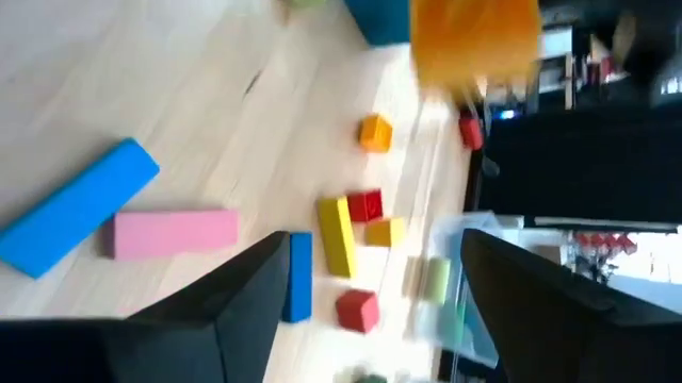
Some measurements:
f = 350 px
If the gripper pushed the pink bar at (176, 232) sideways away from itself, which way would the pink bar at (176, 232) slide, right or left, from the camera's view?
left
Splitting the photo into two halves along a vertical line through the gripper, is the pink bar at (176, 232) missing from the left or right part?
right
